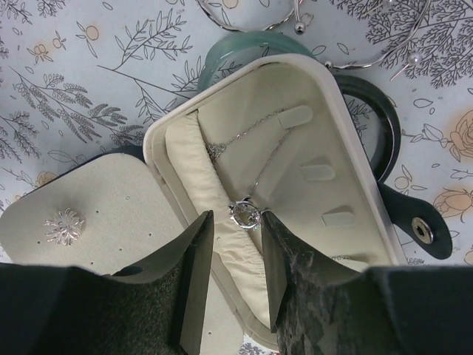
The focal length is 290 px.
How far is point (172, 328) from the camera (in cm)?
6.5
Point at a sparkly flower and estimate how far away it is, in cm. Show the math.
Location: (66, 225)
Edge pixels: (57, 243), (69, 208)
Apparent size = sqrt((69 - 57)**2 + (243 - 208)**2) = 37 px
True size ~ 2.2 cm
Depth = focal length * true size / apparent size = 290 * 2.2 / 37 = 17.2 cm
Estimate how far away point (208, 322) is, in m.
0.186
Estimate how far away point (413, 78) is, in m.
0.144
